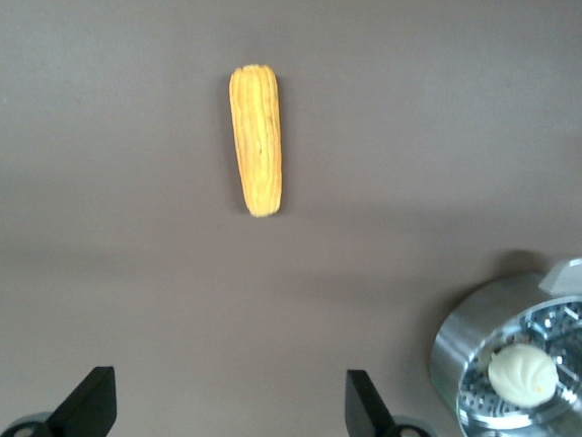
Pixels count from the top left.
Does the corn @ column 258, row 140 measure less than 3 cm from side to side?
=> No
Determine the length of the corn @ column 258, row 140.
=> It measures roughly 15.8 cm.
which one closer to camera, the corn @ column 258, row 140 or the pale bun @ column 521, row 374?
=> The corn is closest.
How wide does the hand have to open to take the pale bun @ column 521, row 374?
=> It's about 7.9 cm across.
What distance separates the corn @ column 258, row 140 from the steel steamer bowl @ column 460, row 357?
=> That's roughly 34.2 cm.
